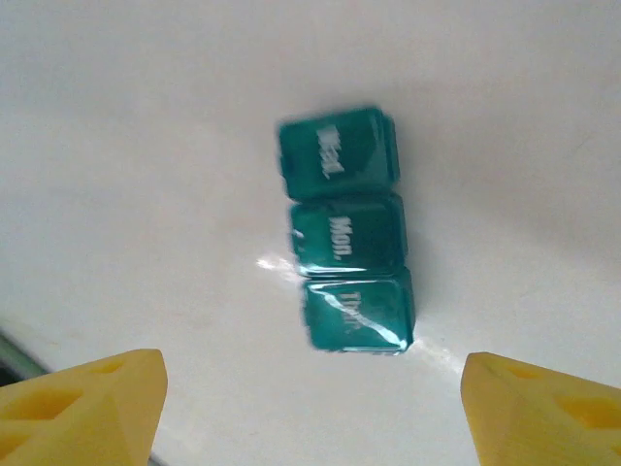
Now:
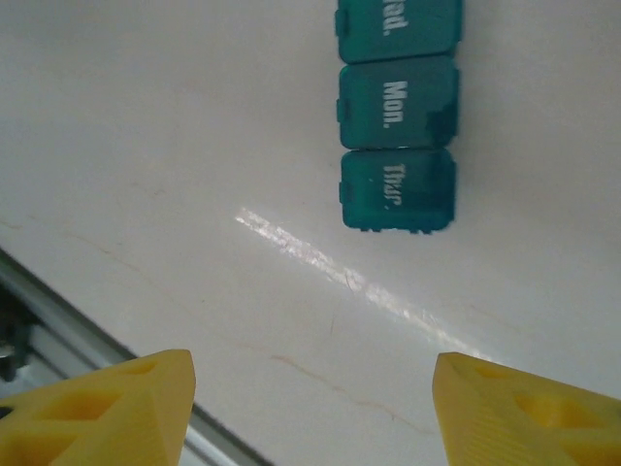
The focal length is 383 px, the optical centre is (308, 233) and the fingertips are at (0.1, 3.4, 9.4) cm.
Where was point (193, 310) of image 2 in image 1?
[244, 443]
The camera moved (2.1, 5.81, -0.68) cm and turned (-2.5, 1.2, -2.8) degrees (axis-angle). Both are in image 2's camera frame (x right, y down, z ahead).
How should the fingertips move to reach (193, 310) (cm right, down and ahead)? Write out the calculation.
Same point in image 1: (244, 443)
Lens distortion: small
Corrected for the turn = (244, 443) rotated by (2.5, -1.2, 2.8) degrees = (228, 419)
Shift in y = 419 - 310 = 109 px
Pixels from centre = 419 - 233 = 186 px
Depth = (focal length · move down - pixels from centre · move ahead) / shift = (383 · 5.81 - 186 · (-0.68)) / 109 = (2225.23 - (-126.48)) / 109 = 2351.71 / 109 = 21.6 cm
Right of the camera = (x - centre x) · depth / focal length = (193 - 308) · 21.6 / 383 = -6.5 cm
Down from the camera = (y - centre y) · depth / focal length = (310 - 233) · 21.6 / 383 = 4.3 cm
Offset = (right, down, depth) - fingertips = (-6.5, 4.3, 21.6) - (0.1, 3.4, 9.4) = (-6.6, 0.9, 12.2) cm
Would closing now pinch that exact spot? no
